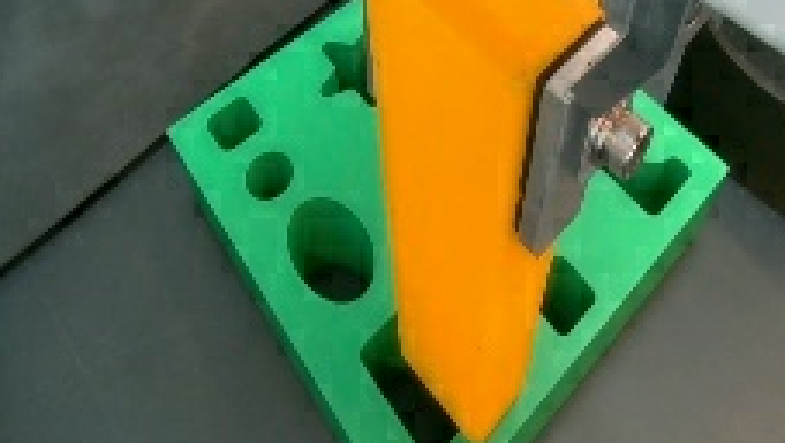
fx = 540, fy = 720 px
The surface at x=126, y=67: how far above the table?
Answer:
Its height is 3.9 centimeters.
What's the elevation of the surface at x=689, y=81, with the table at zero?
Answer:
It's 3.6 centimeters up.
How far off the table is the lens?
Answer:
It's 27.8 centimeters up.
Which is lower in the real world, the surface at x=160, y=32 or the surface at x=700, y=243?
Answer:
It's the surface at x=700, y=243.
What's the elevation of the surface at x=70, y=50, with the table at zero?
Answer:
Its height is 5.9 centimeters.
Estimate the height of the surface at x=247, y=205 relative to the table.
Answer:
It's 5.0 centimeters up.
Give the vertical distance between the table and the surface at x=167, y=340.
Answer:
It's 0.0 centimeters up.
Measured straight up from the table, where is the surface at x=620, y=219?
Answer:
Its height is 5.0 centimeters.
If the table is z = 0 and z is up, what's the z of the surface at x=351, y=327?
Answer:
It's 5.1 centimeters up.
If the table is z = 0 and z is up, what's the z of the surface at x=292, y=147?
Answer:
It's 5.0 centimeters up.
